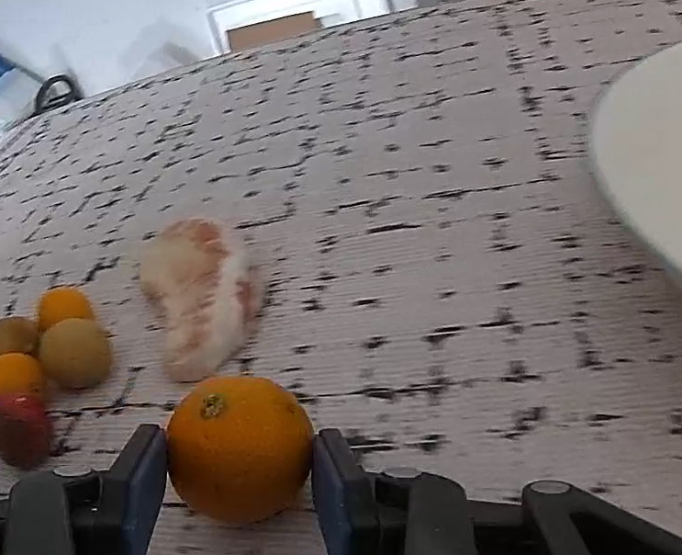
Which sits further from the lens, the surface at (x=261, y=148) or the surface at (x=570, y=292)?
Answer:
the surface at (x=261, y=148)
the surface at (x=112, y=166) further from lens than the surface at (x=97, y=436)
Answer:
yes
Find the difference in distance from the camera, the surface at (x=55, y=31) versus the surface at (x=641, y=317). Report lengths in cm.
Answer:
~160.0 centimetres
Please tell me the depth of the surface at (x=56, y=19) as seen from the camera. Report lengths in cm.
Answer:
~177.2 centimetres
